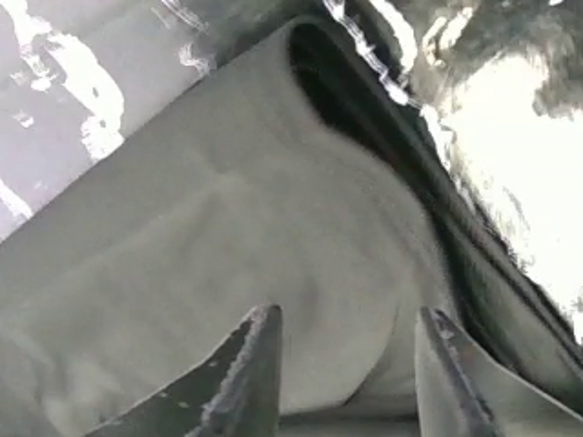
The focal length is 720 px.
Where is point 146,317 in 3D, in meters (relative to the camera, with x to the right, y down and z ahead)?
(-0.059, 0.041, 0.300)

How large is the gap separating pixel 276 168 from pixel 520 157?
72mm

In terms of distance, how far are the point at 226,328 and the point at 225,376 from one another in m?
0.17

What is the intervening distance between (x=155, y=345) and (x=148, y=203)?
0.282 ft

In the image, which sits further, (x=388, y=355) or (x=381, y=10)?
(x=388, y=355)

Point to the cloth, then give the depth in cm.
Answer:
[166,274], 27.2 cm

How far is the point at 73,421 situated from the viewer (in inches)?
16.38

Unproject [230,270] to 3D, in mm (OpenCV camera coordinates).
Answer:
(-21, 18, 251)

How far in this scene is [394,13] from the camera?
15.9cm

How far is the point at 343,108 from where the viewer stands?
18.2cm

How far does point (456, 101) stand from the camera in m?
0.17

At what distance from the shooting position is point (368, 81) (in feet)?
0.57

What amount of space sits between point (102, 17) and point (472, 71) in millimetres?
107

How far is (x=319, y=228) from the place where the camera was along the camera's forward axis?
215 mm

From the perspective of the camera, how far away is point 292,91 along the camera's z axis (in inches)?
7.33

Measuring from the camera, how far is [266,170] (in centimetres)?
21.1

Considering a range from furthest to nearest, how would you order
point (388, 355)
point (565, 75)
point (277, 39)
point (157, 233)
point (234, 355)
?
1. point (157, 233)
2. point (388, 355)
3. point (277, 39)
4. point (565, 75)
5. point (234, 355)

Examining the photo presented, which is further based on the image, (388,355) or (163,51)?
(388,355)
